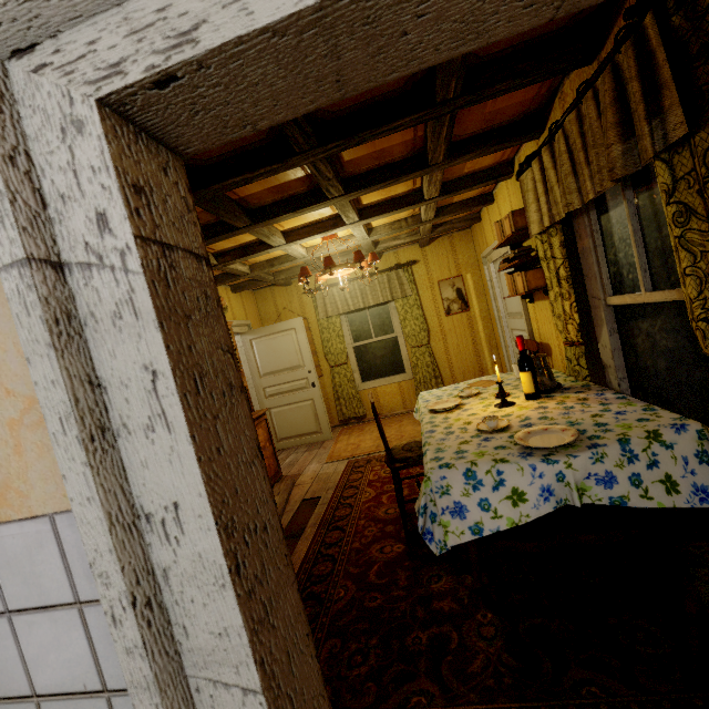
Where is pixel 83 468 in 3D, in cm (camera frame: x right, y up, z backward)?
(-44, -19, -58)

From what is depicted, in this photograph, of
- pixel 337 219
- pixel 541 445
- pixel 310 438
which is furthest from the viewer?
pixel 310 438

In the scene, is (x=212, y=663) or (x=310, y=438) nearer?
(x=212, y=663)

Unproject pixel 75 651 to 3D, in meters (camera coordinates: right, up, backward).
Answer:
(-0.55, -0.58, -0.69)

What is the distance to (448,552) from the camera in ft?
8.14

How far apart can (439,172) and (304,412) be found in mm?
4162

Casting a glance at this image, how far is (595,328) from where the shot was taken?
8.54ft

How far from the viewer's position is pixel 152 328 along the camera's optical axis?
0.59 meters

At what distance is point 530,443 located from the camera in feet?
5.97

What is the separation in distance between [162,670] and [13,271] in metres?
0.71

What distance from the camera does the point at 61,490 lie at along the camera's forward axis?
2.17ft

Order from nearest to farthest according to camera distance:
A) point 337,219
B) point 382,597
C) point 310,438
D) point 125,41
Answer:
1. point 125,41
2. point 382,597
3. point 337,219
4. point 310,438

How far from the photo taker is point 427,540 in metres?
1.83

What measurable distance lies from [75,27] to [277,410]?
18.8ft

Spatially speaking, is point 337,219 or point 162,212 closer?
point 162,212

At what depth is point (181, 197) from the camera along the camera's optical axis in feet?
2.44

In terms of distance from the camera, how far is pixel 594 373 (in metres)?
2.86

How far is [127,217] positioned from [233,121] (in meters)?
0.30

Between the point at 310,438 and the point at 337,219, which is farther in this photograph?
the point at 310,438

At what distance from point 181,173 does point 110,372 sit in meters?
0.45

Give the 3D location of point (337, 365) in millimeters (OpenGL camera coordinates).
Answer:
(-317, -194, -6535)

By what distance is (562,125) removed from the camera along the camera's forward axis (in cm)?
214

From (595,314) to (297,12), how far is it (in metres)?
2.76
